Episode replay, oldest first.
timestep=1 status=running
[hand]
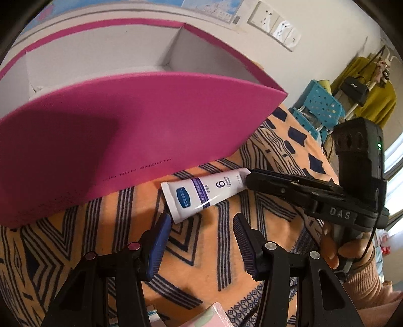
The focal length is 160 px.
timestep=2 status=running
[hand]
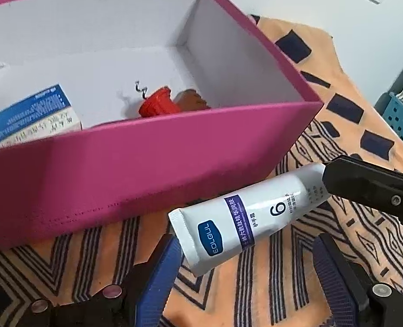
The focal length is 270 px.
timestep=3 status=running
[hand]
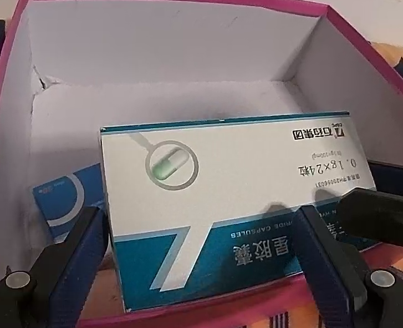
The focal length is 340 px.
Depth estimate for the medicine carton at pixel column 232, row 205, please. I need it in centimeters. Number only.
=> 12
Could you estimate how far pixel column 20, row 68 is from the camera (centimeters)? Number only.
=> 21
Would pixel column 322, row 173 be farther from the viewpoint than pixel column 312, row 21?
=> no
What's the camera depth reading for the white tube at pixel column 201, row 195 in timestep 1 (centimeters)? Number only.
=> 14
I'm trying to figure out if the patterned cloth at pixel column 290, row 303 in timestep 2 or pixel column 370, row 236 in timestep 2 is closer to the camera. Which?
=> patterned cloth at pixel column 290, row 303 in timestep 2
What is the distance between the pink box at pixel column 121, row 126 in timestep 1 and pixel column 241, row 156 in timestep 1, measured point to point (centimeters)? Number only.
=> 16
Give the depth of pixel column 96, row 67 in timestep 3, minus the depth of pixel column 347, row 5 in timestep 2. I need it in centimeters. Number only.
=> -13
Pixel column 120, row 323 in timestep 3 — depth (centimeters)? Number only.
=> 10
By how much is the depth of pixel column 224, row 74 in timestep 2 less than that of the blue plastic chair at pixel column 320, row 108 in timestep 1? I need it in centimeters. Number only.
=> 29
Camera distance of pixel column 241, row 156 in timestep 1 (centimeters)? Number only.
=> 20
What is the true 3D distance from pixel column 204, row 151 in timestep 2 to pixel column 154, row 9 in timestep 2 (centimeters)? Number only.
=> 24
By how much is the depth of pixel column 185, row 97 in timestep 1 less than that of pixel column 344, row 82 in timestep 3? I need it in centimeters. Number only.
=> 24
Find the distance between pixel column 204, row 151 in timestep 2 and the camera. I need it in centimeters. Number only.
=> 17
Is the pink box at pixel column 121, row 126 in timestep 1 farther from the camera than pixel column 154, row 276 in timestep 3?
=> no
